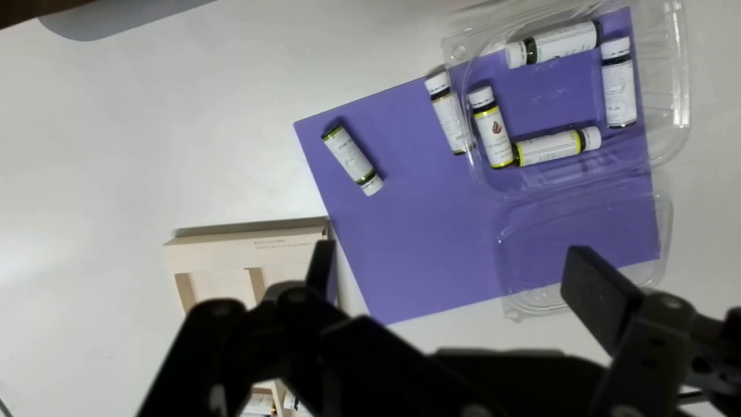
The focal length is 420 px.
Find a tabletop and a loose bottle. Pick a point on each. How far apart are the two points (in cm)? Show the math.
Tabletop: at (144, 134), depth ≈ 45.3 cm
Loose bottle: at (352, 159), depth ≈ 42.9 cm
Difference in the image plane ≈ 22.5 cm
Depth difference = 45.3 − 42.9 = 2.4 cm
Straight-line distance = √(difference in the image plane² + depth difference²) = √(22.5² + 2.4²) = 22.6 cm
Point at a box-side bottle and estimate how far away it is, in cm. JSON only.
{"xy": [449, 116], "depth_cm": 40.8}
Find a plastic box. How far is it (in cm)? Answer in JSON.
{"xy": [679, 75], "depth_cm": 40.4}
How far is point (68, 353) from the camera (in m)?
0.56
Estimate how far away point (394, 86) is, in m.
0.42
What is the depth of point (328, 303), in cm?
11.3
